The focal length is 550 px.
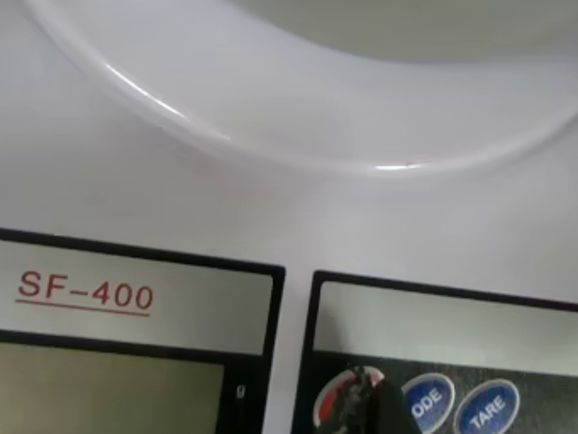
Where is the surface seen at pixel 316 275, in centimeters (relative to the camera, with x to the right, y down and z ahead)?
(0.6, 1.1, 10.9)

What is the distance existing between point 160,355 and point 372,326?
40 mm

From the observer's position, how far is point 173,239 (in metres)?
0.108

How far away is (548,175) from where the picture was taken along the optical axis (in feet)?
0.377

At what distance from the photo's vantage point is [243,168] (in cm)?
11.0

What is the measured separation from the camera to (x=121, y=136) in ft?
0.360

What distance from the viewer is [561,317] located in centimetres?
11.1

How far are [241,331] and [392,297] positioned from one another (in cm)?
3.0

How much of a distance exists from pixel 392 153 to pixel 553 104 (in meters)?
0.036

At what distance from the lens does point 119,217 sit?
0.108 m

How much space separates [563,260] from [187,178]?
3.17 inches

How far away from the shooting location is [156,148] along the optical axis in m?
0.110

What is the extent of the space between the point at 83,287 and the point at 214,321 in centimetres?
2.4

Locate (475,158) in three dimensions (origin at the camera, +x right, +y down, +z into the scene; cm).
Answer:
(3.7, -1.1, 10.4)

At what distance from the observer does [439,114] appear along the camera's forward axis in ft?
0.333

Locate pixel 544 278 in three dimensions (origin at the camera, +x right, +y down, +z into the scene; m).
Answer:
(0.055, 0.013, 0.112)

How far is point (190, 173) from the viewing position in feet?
0.359

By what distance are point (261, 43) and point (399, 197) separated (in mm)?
40
